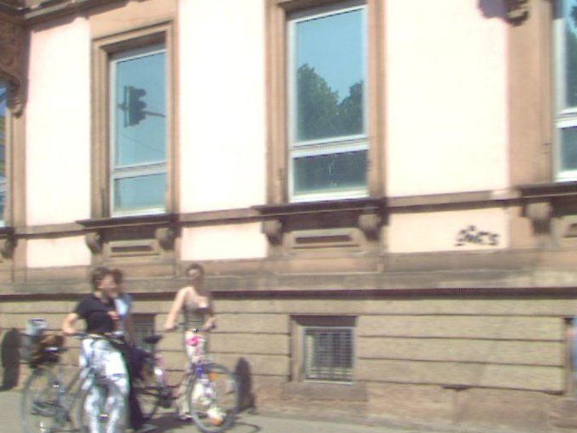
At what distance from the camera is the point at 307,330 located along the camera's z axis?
1000cm

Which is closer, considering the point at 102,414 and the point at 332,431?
the point at 102,414

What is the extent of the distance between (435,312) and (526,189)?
1596mm

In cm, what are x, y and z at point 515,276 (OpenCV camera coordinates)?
(229, 58, 834)

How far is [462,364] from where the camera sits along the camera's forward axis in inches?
342

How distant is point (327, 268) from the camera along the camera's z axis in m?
9.68

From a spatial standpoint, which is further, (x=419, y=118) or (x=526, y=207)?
(x=419, y=118)

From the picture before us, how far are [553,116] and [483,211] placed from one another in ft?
3.77

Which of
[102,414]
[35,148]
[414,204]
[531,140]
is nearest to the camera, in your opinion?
[102,414]

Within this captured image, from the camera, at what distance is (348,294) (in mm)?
9502

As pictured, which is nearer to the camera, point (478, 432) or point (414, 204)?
point (478, 432)

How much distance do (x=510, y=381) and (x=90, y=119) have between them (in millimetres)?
7048

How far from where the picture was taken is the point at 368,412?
9.23 m

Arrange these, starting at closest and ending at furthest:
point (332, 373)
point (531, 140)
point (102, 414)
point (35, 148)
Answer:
point (102, 414)
point (531, 140)
point (332, 373)
point (35, 148)

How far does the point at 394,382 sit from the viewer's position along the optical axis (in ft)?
29.8

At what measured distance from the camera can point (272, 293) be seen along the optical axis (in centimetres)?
1004

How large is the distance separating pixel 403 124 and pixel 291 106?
1.65m

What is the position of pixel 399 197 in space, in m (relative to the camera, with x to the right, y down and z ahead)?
(1.24, -0.20, 9.31)

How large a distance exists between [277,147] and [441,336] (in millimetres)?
3065

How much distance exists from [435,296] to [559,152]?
75.3 inches

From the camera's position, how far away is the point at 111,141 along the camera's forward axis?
1204cm

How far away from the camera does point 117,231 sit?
11.7 metres

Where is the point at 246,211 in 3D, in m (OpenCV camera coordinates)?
(-0.52, -0.06, 10.43)
